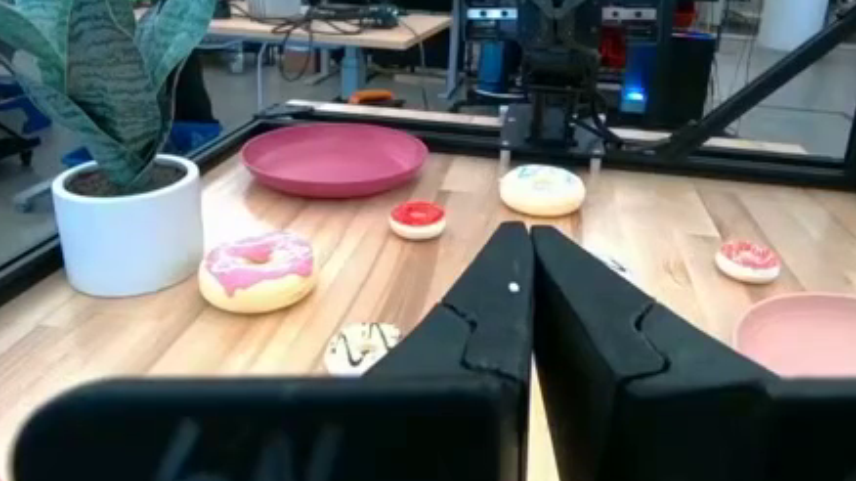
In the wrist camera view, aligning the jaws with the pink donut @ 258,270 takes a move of 16 centimetres left and 17 centimetres down.
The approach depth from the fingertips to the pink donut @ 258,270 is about 28 centimetres.
